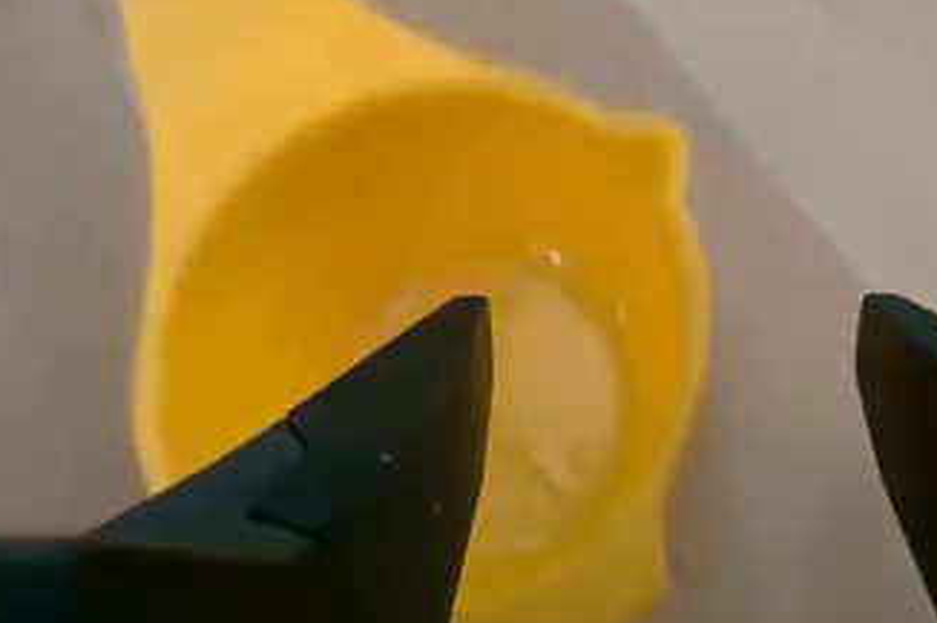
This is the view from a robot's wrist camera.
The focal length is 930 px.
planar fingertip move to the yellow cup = Left by 4 cm; up by 1 cm.
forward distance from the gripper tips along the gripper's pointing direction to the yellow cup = 4 cm.
